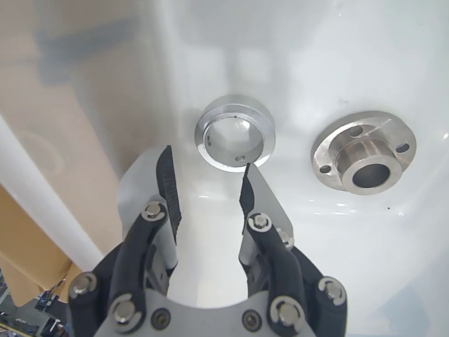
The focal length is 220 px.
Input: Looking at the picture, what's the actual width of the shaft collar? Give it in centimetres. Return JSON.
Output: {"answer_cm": 5}
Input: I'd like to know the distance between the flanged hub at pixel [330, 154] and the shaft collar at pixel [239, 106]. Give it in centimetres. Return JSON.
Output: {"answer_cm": 6}
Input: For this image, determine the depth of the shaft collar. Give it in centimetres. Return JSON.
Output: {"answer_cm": 12}
